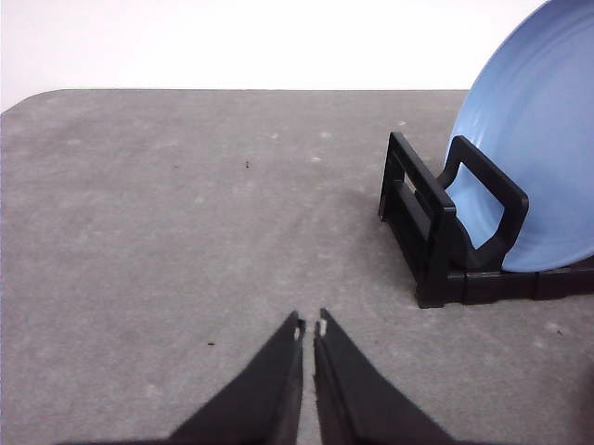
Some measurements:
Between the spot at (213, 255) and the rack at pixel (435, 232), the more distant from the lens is the spot at (213, 255).
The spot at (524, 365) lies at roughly 25 cm from the camera.
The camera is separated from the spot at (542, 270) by 26 cm.
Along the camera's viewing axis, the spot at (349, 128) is 56 cm out.
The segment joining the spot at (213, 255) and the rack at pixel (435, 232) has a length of 17 cm.
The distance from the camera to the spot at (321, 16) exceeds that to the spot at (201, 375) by 41 cm.
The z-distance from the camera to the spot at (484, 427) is 22 cm.
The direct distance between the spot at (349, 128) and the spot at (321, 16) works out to 21 cm.
